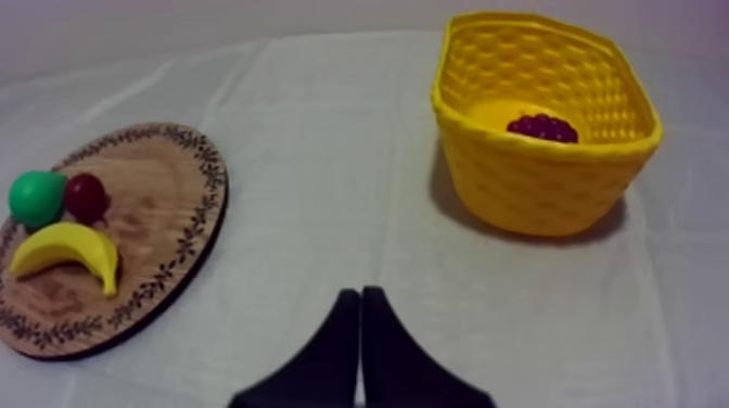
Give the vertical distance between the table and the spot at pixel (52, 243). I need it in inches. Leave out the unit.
1.3
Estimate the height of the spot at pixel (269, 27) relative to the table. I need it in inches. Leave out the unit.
0.7
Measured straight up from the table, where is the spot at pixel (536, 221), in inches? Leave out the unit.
1.0
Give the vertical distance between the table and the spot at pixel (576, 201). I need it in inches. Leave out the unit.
2.1
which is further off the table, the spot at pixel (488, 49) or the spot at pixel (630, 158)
spot at pixel (630, 158)
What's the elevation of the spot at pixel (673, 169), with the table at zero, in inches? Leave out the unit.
0.0
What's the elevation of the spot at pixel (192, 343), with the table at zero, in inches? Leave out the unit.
0.0
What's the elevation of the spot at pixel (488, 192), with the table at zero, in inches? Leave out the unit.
1.8
